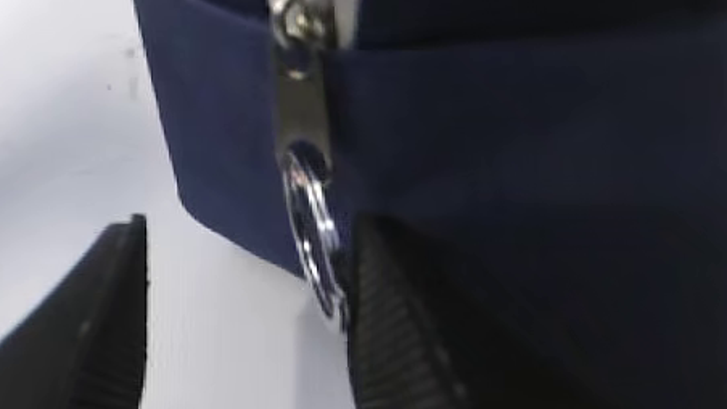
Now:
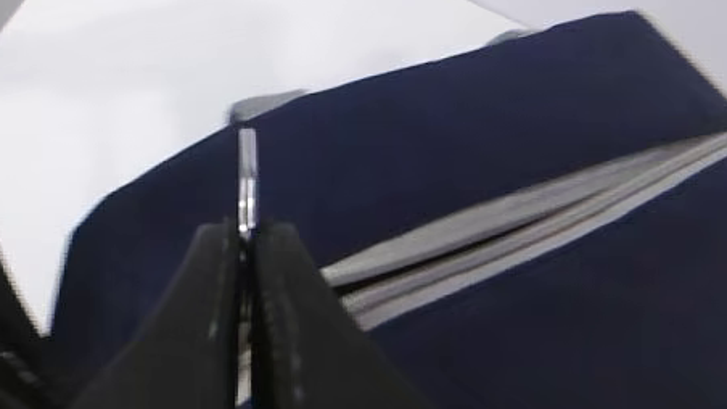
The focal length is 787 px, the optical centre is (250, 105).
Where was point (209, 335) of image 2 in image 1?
on the gripper
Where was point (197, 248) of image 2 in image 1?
on the gripper
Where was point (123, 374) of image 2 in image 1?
on the gripper
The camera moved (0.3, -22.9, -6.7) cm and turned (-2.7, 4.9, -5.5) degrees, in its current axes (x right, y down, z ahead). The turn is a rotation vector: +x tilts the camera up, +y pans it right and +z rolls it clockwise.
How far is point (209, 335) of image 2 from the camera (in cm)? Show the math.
Same point in image 1: it moves with the camera, so can't triangulate
Estimated depth ≈ 8.5 cm
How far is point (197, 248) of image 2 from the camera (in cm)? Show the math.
Same point in image 1: it moves with the camera, so can't triangulate
Estimated depth ≈ 10.5 cm
